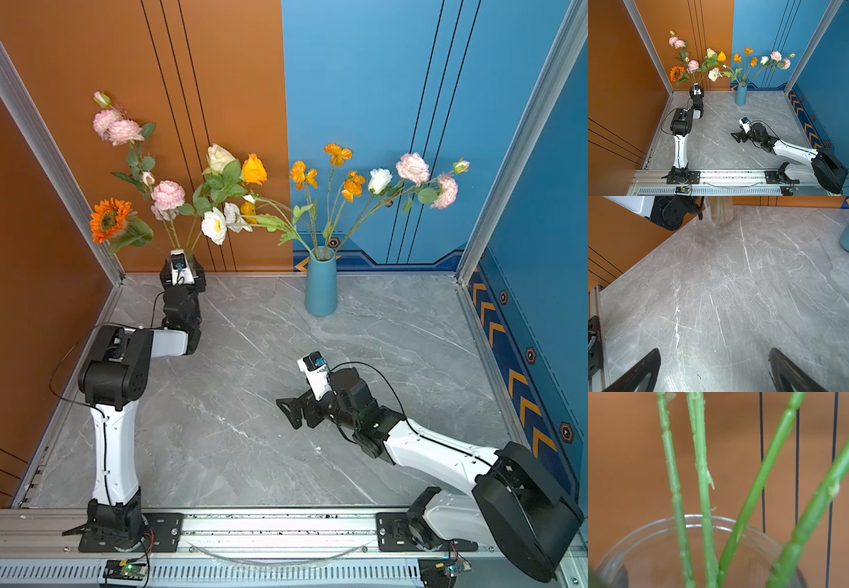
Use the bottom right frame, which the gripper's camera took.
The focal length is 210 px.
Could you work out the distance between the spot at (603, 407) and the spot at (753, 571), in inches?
11.2in
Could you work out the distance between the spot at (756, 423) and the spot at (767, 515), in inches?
4.2in
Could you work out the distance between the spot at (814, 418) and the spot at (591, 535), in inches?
14.9in
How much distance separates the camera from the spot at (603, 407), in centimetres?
27.2cm
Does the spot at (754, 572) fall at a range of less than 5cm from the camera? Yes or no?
No
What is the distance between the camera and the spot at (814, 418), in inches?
8.9in
